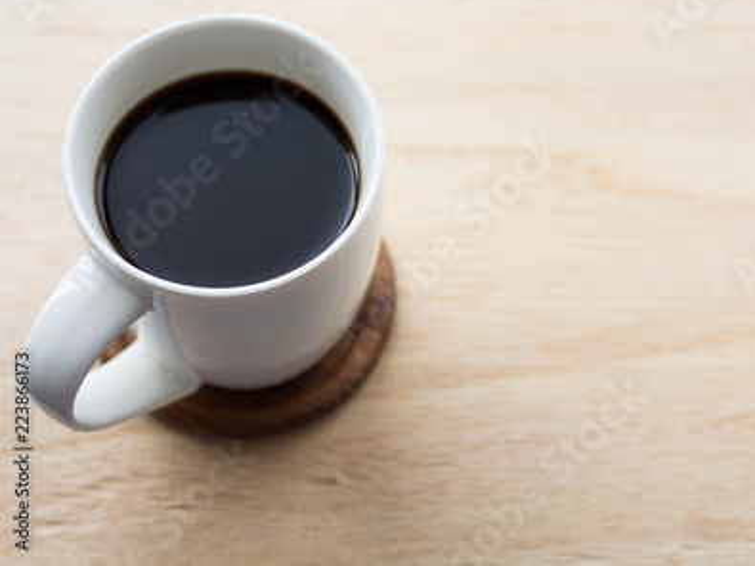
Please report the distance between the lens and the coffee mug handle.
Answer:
approximately 436 millimeters
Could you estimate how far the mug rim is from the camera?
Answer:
approximately 441 millimeters
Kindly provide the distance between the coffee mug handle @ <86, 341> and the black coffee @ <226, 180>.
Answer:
approximately 69 millimeters
